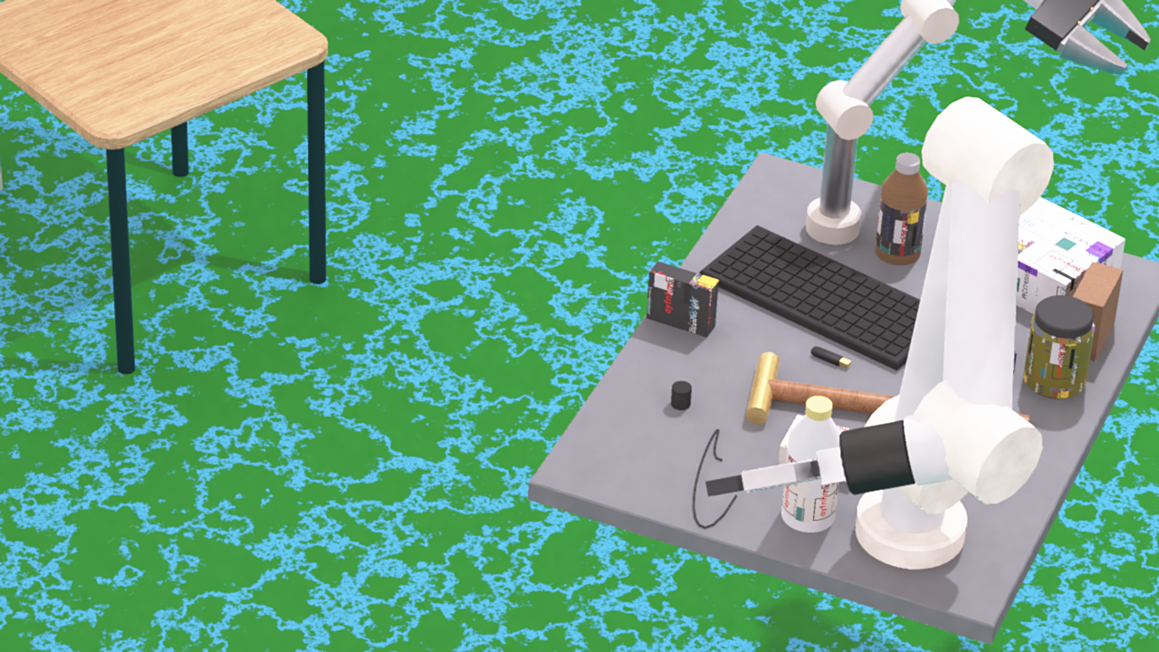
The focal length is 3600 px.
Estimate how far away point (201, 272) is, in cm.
589.2
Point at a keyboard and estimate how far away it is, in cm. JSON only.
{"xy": [818, 294], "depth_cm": 456.8}
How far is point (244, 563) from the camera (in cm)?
533.4
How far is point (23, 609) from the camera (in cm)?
523.8
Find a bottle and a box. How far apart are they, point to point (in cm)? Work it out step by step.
Bottle: at (811, 496), depth ≈ 419.7 cm
Box: at (682, 299), depth ≈ 449.9 cm
Offset across the image ≈ 27.2 cm
Depth offset = 449.9 − 419.7 = 30.2 cm
Distance = √(offset across the image² + depth offset²) = √(27.2² + 30.2²) = 40.6 cm
